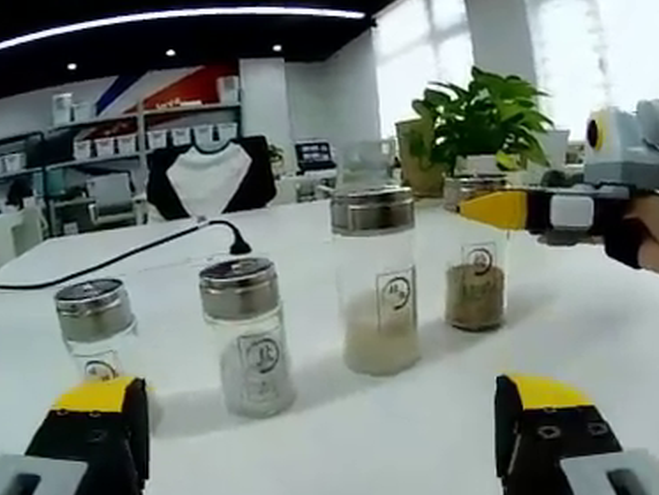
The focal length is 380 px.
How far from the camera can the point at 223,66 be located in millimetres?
4957

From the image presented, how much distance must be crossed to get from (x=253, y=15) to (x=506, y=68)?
3.403m

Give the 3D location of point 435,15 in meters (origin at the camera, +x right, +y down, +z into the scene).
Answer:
(1.047, -2.232, 2.995)

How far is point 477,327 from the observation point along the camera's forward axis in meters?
0.286

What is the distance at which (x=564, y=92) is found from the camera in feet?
6.605

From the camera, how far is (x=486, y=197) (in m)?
0.240

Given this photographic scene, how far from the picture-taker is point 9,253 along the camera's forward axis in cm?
242.4

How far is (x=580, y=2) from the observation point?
1635 mm

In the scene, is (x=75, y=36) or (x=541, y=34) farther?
(x=75, y=36)

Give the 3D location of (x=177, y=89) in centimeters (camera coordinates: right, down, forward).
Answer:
(-223.9, -228.7, 477.5)

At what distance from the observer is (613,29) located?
1.496 metres

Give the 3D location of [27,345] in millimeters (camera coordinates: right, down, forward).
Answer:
(-306, 108, 277)

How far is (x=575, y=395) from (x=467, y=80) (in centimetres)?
336.9

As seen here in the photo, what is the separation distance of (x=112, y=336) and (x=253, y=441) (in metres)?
0.096

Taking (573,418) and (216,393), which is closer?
(573,418)

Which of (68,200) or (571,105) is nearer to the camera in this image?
(571,105)

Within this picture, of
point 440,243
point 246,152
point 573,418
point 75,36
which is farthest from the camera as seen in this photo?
point 75,36

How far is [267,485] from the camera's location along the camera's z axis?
0.502 feet

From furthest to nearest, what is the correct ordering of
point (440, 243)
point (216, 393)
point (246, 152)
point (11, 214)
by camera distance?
point (11, 214), point (246, 152), point (440, 243), point (216, 393)

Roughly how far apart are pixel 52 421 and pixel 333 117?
5.791 metres

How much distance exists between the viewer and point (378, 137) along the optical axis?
4.443 meters

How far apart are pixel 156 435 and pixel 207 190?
115.9cm

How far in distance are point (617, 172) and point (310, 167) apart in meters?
3.300
